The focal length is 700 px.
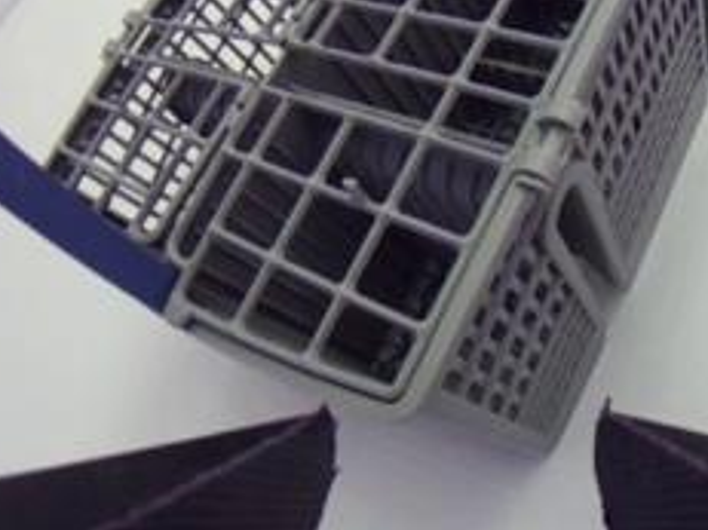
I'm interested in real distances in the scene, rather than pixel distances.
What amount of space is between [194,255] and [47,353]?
0.829 ft

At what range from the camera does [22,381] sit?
0.362 meters

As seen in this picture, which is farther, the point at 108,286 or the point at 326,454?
the point at 108,286

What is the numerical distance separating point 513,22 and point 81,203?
0.319ft

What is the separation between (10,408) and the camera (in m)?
0.360

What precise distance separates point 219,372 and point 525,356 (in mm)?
168

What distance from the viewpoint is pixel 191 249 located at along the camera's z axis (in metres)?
0.155

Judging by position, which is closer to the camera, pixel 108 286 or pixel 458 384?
pixel 458 384

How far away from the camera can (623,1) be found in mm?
131

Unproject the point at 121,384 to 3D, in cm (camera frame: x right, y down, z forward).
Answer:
(-11.4, 5.7, 32.1)

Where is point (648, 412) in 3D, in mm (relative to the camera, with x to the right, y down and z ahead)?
(93, 48, 206)

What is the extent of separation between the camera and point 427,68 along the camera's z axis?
5.91 inches

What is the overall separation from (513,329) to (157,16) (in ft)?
0.442

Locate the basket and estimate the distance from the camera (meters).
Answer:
(427, 87), 0.143 meters

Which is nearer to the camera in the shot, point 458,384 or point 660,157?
point 458,384

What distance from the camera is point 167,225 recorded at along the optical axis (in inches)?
6.21

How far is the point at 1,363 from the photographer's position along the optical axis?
14.90 inches

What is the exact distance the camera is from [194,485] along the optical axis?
66mm
